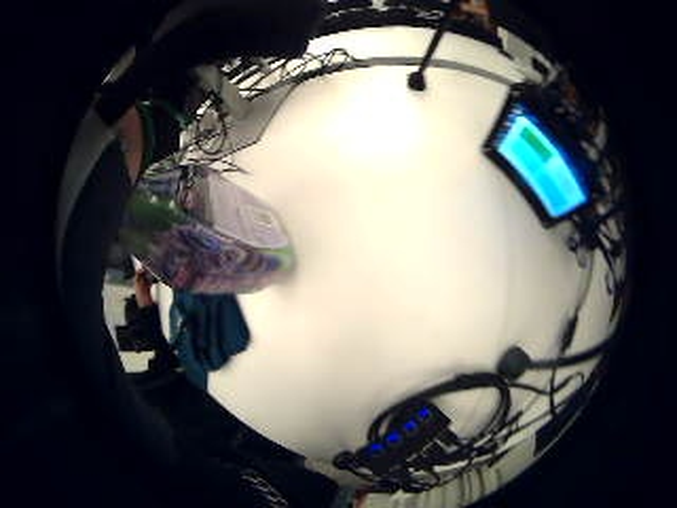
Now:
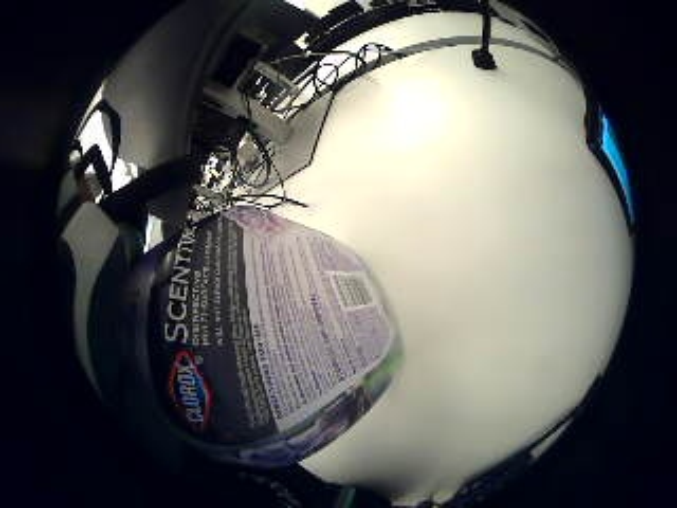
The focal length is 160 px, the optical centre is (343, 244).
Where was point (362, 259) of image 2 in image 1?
[276, 211]
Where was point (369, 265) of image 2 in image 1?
[282, 214]
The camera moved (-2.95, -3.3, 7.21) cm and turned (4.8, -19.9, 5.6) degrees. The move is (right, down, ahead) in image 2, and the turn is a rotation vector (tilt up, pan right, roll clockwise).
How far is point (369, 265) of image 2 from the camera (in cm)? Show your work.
Same point in image 1: (282, 214)
Lens distortion: small
Without the rotation = (282, 214) rotated by (-4.8, 19.9, -5.6) degrees = (339, 232)
Disparity in y = 232 - 265 = -33 px
Pixels from centre = 232 - 244 = -12 px
Depth = (focal length · move down - pixels from centre · move ahead) / disparity = (160 · (-3.3) - (-12) · 7.21) / (-33) = (-528 - (-86.52)) / (-33) = -441.48 / (-33) = 13.4 cm
